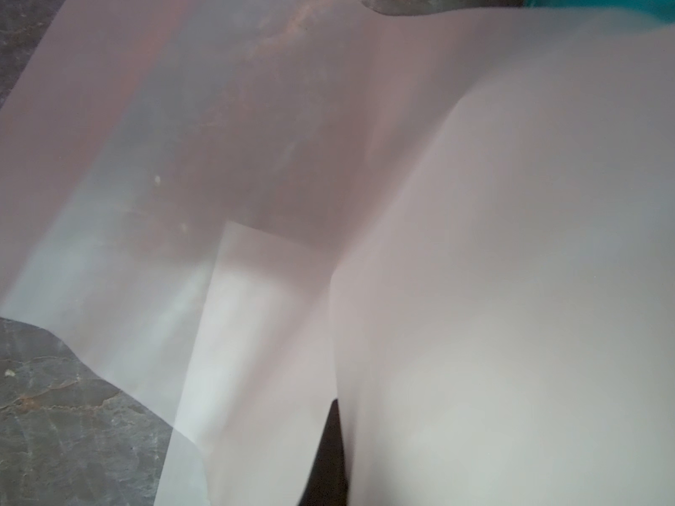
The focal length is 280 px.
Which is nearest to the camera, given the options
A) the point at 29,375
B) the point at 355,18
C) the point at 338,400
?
the point at 338,400

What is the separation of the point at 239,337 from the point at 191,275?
4.3 cm

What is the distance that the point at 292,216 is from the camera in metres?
0.164

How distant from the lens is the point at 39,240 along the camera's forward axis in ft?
0.558

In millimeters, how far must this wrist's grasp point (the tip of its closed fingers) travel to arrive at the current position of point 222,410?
113

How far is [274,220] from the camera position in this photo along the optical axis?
164 millimetres

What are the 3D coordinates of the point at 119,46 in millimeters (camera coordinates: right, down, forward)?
(-120, -107, 161)

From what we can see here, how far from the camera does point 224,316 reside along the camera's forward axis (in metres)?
0.168

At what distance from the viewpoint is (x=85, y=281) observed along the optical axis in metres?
0.171

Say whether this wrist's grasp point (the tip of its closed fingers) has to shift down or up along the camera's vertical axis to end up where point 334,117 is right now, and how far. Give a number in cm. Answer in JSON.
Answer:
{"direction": "up", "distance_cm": 12.1}

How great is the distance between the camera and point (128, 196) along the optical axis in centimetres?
16.6

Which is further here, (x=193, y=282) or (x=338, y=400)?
(x=193, y=282)

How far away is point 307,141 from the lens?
16.0cm

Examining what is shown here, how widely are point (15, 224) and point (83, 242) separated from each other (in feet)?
0.131

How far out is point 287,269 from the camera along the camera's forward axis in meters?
0.165

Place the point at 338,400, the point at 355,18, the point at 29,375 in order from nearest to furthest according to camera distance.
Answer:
1. the point at 338,400
2. the point at 355,18
3. the point at 29,375

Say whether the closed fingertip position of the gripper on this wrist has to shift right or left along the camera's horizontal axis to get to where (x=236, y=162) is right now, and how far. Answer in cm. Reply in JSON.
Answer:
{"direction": "left", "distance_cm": 6.0}

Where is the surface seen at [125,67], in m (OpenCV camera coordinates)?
(-0.117, -0.097, 0.161)

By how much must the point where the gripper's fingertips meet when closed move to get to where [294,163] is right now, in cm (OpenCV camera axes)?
(-2.7, -9.7, 6.6)

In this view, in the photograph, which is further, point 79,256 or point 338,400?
point 79,256

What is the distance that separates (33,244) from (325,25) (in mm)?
204

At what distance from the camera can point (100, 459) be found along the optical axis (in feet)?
0.595

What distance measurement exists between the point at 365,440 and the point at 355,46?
17.3 cm

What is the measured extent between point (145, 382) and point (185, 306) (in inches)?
2.02

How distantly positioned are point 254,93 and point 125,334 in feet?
0.497

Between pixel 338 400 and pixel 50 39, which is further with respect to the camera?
pixel 50 39

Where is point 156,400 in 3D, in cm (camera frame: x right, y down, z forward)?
(-10.9, 8.4, 17.6)
